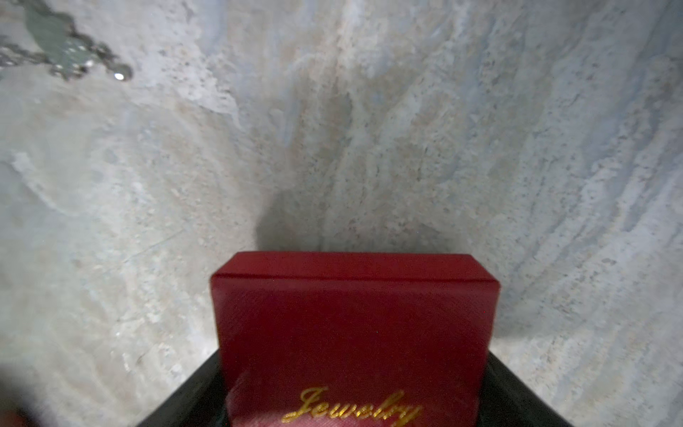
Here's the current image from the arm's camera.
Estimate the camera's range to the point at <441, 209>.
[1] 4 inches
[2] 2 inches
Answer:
[1]
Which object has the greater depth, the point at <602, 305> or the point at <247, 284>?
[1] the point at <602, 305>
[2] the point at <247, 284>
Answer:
[1]
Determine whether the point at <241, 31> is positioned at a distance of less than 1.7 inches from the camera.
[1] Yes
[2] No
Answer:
[2]
